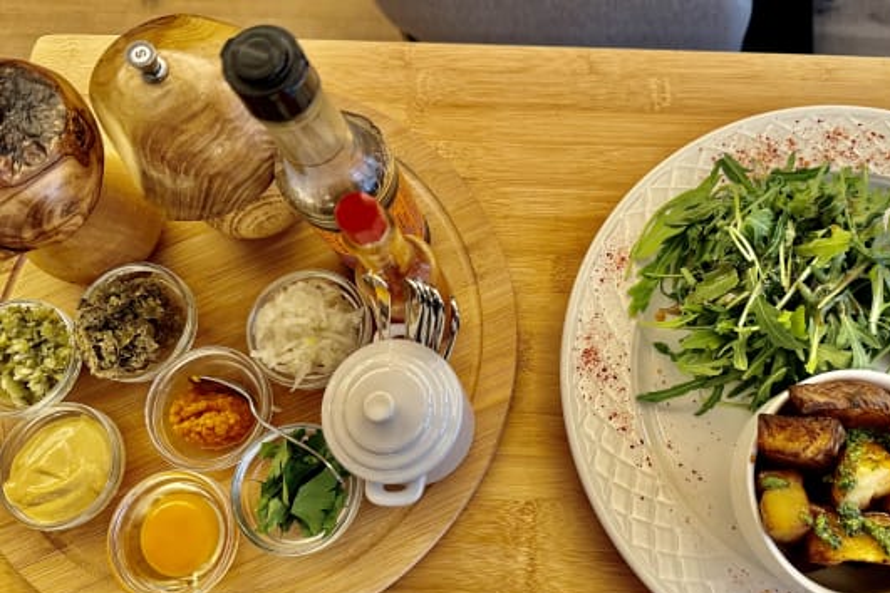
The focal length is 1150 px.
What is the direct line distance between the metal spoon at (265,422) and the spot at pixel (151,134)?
15.8 cm
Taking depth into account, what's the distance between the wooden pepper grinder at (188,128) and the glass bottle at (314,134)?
7.9 cm
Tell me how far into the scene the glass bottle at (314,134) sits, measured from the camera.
49.4 cm
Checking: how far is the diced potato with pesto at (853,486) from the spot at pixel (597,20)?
37.4 cm
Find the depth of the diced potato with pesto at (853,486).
51.6 cm
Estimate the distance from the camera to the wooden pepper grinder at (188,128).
53.5 cm
